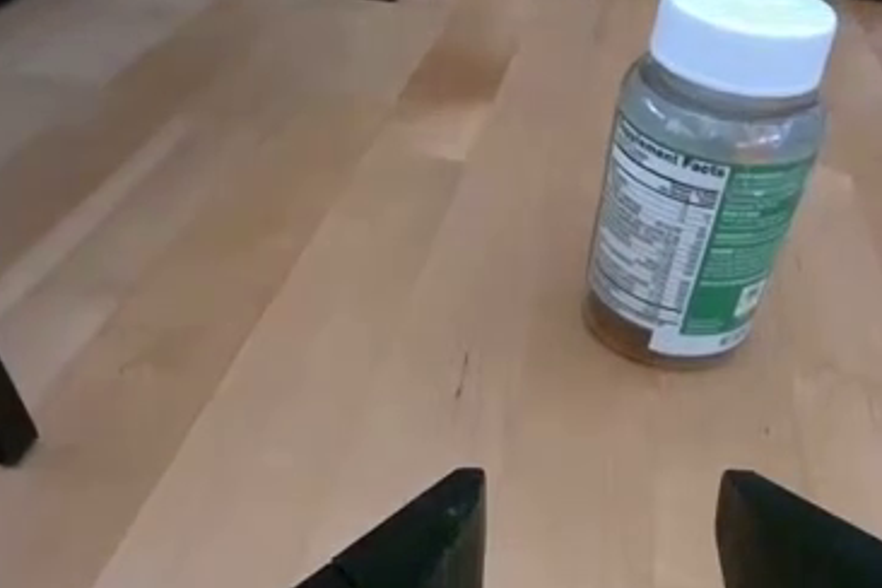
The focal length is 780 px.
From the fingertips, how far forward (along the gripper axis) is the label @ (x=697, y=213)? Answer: The fingertips would come level with the label @ (x=697, y=213) after a forward move of 13.5 cm.
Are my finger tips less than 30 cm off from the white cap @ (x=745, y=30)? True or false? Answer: True.
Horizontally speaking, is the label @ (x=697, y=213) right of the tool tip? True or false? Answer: True.
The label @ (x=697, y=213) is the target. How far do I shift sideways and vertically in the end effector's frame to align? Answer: The sideways and vertical offset from the gripper's axis to the label @ (x=697, y=213) is 3.8 cm to the right and 2.3 cm up.
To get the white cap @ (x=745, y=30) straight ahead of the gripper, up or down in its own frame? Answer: In the end effector's frame, pointing straight at the white cap @ (x=745, y=30) requires the gripper to move up.
